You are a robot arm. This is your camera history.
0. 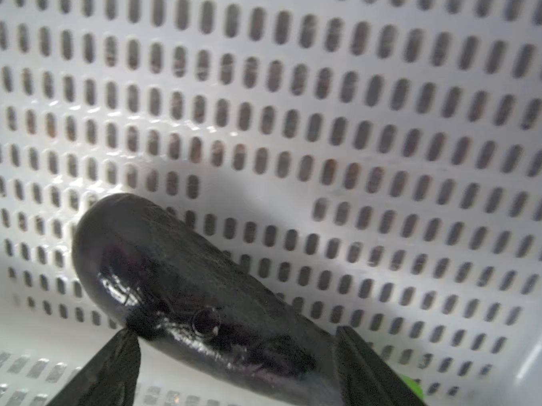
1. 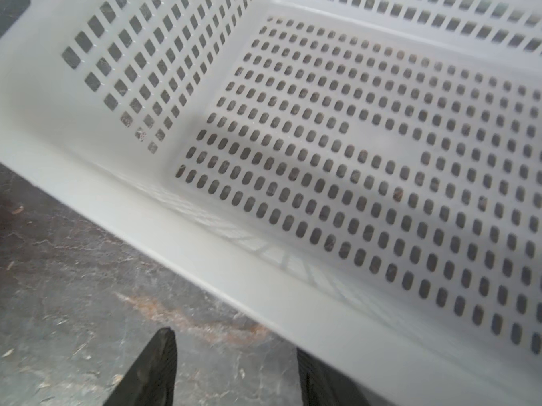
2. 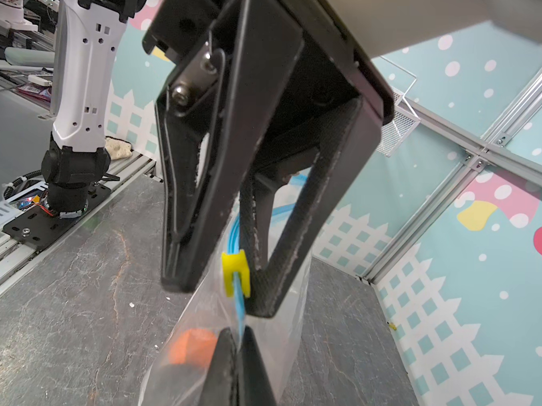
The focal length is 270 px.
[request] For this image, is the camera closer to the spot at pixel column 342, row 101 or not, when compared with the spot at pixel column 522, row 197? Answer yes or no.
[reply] yes
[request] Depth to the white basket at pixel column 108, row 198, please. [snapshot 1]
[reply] That's 8.0 cm.
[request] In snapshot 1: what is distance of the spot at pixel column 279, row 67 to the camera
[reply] Somewhere near 22.8 cm.
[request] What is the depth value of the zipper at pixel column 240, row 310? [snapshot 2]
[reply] Looks like 9.0 cm.
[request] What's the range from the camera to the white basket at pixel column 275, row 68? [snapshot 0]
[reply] Around 10.7 cm.
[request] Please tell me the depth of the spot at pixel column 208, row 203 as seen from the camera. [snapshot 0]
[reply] It's about 12.4 cm away.
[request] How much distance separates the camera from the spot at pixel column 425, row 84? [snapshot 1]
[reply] Around 21.8 cm.
